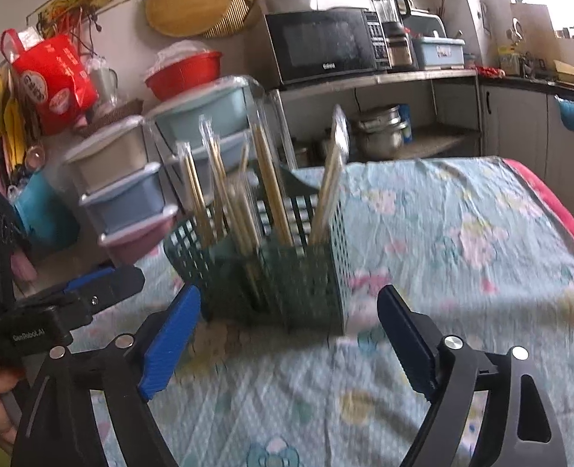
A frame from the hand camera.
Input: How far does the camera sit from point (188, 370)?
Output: 9.4 in.
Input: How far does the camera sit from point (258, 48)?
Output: 30.3 in.
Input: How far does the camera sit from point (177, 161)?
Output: 29.4 in.
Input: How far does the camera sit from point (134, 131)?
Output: 26.8 in.
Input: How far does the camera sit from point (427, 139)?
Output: 44.2 in.
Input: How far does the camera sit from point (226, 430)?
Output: 6.9 in.
